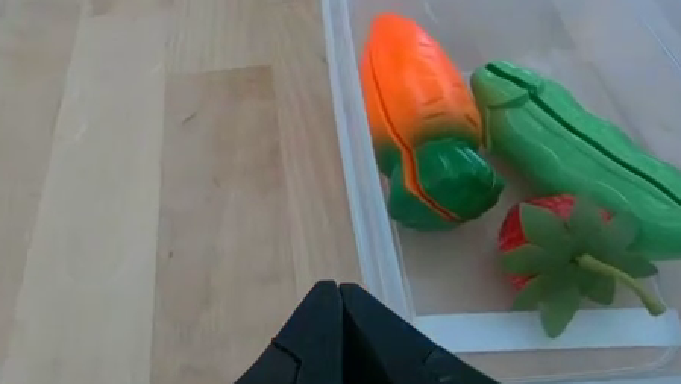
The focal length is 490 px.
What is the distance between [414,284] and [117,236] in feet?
0.347

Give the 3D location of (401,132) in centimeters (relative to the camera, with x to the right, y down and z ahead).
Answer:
(1.9, -1.9, 16.1)

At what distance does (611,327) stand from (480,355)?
0.140ft

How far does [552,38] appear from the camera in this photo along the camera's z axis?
0.235 meters

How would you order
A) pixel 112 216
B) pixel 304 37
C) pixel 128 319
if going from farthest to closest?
1. pixel 304 37
2. pixel 112 216
3. pixel 128 319

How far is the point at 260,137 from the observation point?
19.9 centimetres

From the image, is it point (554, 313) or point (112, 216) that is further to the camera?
point (112, 216)

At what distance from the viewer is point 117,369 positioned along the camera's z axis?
142 millimetres

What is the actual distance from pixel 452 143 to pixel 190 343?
0.341 ft

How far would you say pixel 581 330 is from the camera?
15.5 cm

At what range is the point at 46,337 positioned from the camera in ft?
0.483

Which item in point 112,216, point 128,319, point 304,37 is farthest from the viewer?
point 304,37

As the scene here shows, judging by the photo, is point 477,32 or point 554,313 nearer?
point 554,313

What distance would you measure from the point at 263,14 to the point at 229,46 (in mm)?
27

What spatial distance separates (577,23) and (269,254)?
0.183 meters

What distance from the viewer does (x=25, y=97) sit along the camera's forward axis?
20.9 centimetres

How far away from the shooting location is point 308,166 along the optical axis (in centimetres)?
19.1

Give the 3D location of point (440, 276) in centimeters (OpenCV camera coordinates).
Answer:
(3.2, 2.8, 16.2)

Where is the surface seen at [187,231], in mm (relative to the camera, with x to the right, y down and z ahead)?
(-55, 14, 172)

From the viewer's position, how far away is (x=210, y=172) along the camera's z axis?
0.188 m

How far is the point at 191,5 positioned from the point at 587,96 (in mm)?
189

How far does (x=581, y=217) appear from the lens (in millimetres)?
145
